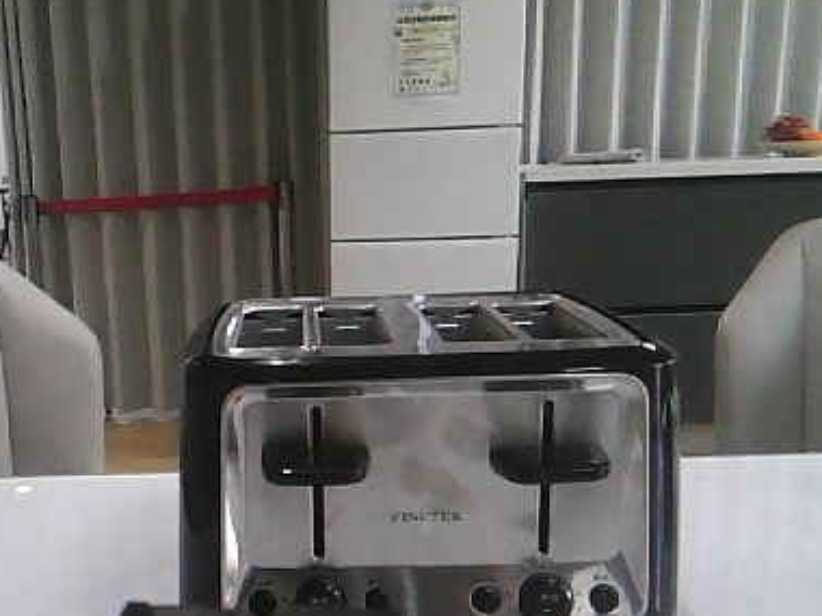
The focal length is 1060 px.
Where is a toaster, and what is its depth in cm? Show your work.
Pixel: (451, 463)
Opposite edges: (182, 476), (675, 476)
Span in the image = 675 - 182 = 493 px
Real span ≈ 24.7 cm
Depth = focal length · real span / span in the image = 1060 · 24.7 / 493 = 53.1 cm
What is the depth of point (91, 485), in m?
0.920
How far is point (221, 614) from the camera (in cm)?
11.5
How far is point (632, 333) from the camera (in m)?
0.563
